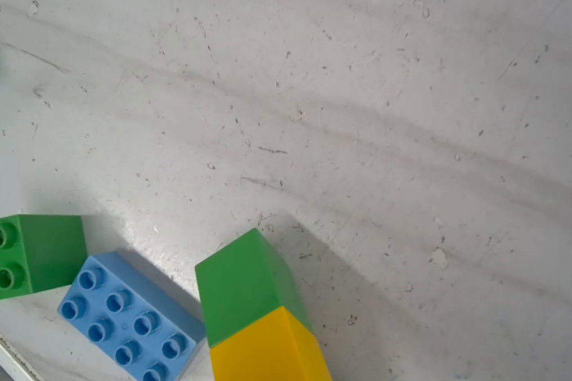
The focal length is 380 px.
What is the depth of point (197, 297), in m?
0.19
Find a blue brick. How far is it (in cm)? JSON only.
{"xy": [128, 317], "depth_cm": 17.3}
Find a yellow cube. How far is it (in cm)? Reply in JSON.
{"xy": [274, 380], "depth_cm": 12.0}
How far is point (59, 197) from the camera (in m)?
0.20
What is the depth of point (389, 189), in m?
0.17
